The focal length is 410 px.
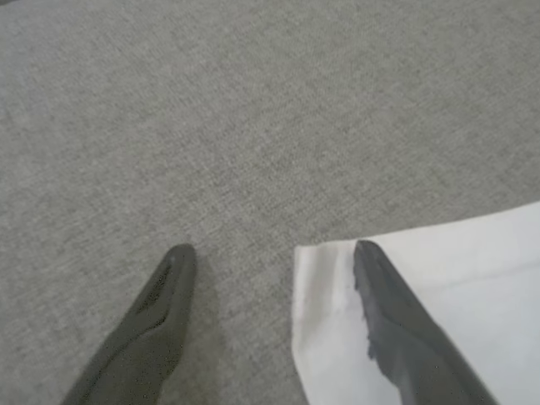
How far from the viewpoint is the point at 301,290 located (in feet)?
0.33

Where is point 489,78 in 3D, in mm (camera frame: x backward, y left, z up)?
(-144, -78, 44)

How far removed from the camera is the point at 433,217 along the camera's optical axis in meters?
0.12

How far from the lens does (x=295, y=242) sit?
0.357 feet

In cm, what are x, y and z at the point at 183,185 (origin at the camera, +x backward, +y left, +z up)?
(-11.3, 2.4, 0.5)

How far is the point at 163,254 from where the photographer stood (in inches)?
4.08

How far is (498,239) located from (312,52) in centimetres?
8.4

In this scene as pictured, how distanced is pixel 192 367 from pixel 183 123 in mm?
69

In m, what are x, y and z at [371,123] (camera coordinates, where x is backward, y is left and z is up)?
(-0.129, -0.032, 0.025)

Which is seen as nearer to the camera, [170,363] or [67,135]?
[170,363]

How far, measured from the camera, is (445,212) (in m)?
0.12

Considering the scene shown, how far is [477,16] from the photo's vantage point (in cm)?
16.0

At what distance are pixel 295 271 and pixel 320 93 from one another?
0.201 feet

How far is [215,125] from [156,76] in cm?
2.7

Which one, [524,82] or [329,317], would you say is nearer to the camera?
[329,317]

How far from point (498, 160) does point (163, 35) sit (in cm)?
11.8

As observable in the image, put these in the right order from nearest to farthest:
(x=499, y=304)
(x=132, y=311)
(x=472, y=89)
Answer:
(x=132, y=311) → (x=499, y=304) → (x=472, y=89)

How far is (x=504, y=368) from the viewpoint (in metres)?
0.10

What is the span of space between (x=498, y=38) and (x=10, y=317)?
0.18m

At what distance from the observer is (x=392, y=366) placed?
0.256 ft

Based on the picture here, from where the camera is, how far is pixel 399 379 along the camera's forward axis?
0.07 metres

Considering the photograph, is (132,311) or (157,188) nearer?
(132,311)

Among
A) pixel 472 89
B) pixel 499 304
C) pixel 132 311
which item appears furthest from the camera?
pixel 472 89
